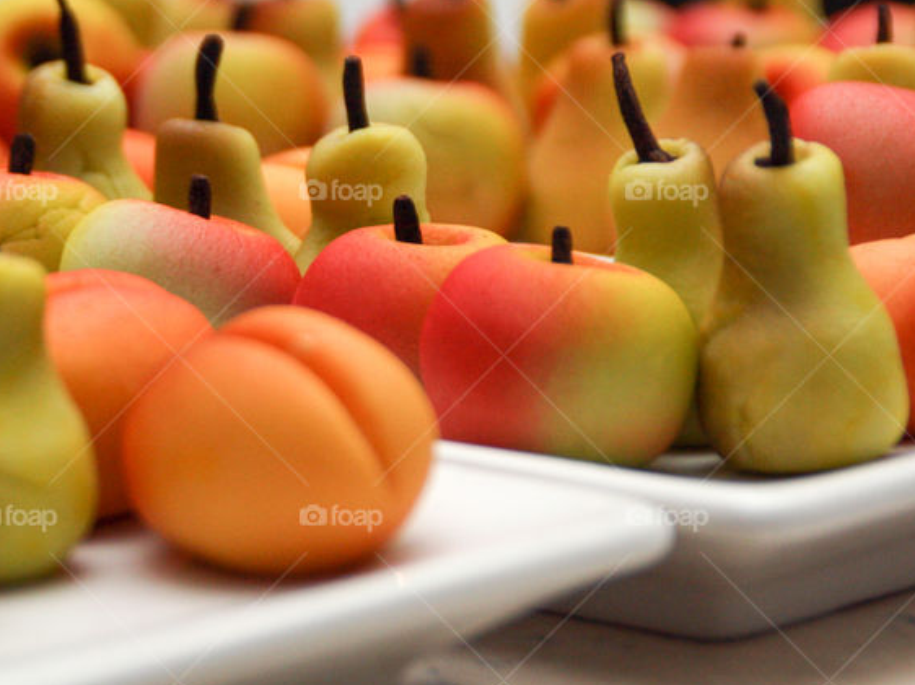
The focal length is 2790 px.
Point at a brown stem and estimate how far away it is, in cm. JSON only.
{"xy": [635, 114], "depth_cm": 34.6}
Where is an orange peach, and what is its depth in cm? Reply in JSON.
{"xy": [280, 446], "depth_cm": 28.6}
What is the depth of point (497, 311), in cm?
33.2
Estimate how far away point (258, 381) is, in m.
0.288
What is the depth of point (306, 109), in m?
0.468
